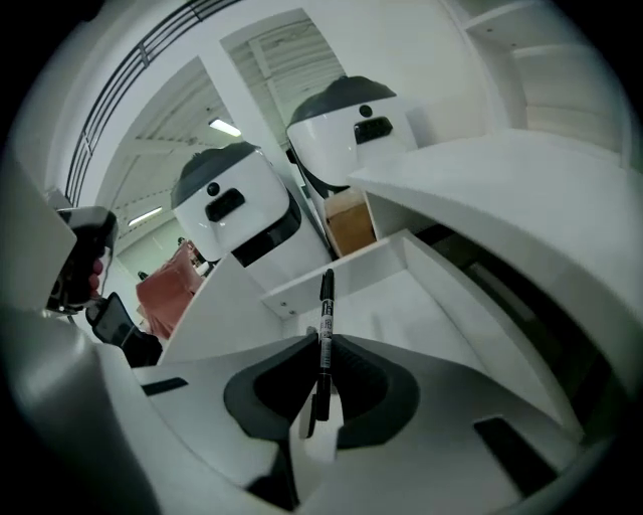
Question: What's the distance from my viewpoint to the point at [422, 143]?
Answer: 0.62 m.

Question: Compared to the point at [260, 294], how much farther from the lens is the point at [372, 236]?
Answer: 0.10 m.

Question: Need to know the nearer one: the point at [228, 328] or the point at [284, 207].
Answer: The point at [228, 328].

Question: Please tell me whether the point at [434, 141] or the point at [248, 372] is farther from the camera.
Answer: The point at [434, 141].

